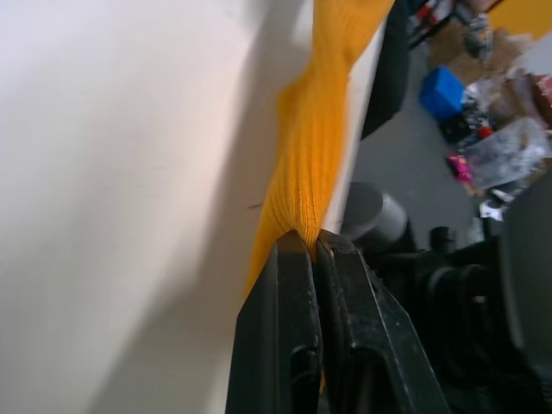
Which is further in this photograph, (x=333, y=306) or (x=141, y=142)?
(x=141, y=142)

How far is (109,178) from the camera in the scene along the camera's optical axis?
138 millimetres

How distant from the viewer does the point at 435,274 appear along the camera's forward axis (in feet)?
0.830

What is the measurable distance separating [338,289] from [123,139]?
124 mm

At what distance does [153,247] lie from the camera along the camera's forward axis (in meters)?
0.135

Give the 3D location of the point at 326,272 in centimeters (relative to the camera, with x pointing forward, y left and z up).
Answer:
(7.2, -1.1, -1.4)

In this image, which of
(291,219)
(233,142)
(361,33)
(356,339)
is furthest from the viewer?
(233,142)

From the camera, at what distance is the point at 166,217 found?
0.144 m

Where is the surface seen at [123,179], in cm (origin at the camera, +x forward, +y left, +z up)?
(14.1, 6.4, 1.1)

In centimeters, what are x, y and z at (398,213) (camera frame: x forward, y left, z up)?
(40.6, -14.6, -0.9)

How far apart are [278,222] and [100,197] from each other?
82mm

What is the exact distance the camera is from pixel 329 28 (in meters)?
0.127

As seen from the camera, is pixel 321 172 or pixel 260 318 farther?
pixel 321 172

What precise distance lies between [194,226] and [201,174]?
1.09 inches

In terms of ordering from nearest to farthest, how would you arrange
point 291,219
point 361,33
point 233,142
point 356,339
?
point 356,339
point 291,219
point 361,33
point 233,142

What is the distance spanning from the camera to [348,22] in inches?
5.11

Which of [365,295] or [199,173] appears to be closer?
[365,295]

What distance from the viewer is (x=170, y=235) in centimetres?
14.1

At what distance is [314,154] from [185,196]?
3.10 inches

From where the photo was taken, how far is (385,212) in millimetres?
388

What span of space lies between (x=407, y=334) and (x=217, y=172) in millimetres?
123

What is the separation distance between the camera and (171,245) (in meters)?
0.139
